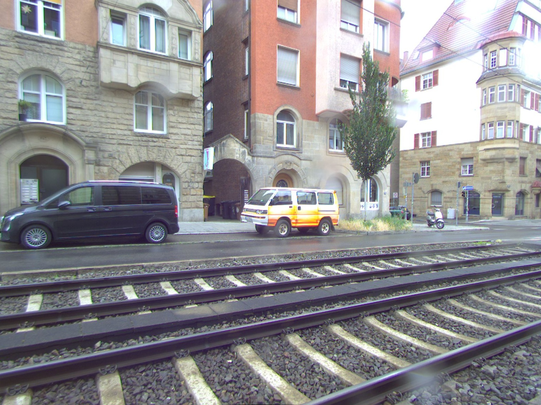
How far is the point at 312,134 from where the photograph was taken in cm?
1985

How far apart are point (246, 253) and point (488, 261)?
6614 millimetres

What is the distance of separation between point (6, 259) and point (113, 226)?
2.93 metres

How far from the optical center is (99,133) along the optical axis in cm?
1381

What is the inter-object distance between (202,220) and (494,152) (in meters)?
30.1

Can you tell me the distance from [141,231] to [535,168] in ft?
139

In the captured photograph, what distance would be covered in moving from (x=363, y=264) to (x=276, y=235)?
501cm

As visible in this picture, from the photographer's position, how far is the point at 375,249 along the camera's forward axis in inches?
399

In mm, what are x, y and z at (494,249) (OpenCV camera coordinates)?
(8006, 1608, 12070)

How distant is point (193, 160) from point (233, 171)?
167 inches

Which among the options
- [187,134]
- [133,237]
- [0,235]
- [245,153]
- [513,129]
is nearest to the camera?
[0,235]

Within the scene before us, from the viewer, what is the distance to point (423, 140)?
39432mm

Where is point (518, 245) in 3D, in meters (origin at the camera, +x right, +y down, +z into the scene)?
(9.59, 1.61, 13.11)

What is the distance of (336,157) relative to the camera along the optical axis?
21.0m

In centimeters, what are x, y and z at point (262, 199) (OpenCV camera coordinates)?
(-30, -11, 1299)

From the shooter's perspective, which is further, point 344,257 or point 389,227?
point 389,227

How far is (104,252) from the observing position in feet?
26.7

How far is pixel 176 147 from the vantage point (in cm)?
1556

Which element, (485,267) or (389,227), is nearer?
(485,267)

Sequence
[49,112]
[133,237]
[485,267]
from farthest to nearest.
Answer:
[49,112] → [133,237] → [485,267]

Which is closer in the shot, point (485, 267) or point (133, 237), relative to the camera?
point (485, 267)

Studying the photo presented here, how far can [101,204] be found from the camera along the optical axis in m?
9.72

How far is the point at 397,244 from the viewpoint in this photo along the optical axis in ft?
35.9
